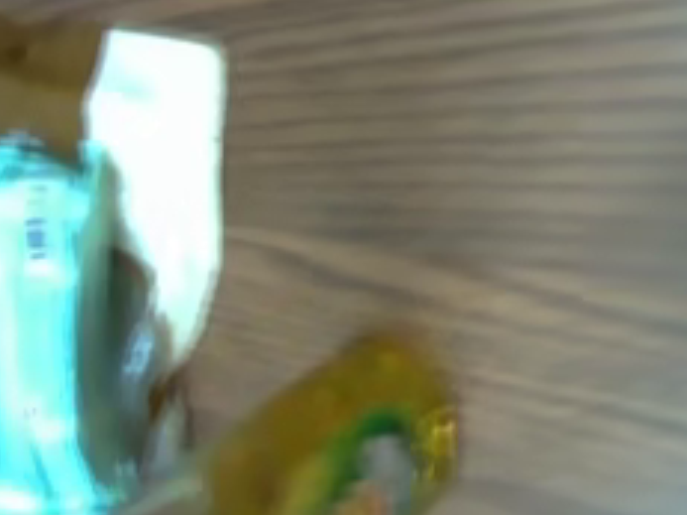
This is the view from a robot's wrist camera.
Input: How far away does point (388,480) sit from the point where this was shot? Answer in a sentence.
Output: It's roughly 27.4 centimetres from the lens.
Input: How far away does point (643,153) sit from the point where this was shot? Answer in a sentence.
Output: It's roughly 23.6 centimetres from the lens.
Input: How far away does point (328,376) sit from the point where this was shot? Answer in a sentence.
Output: It's roughly 28.6 centimetres from the lens.
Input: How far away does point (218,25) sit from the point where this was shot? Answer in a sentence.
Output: It's roughly 30.6 centimetres from the lens.
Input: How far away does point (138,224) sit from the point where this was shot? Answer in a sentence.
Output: It's roughly 34.1 centimetres from the lens.
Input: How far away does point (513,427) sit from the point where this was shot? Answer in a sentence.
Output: It's roughly 28.8 centimetres from the lens.
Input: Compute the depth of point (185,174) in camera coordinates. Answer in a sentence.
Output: It's about 32.6 centimetres away.
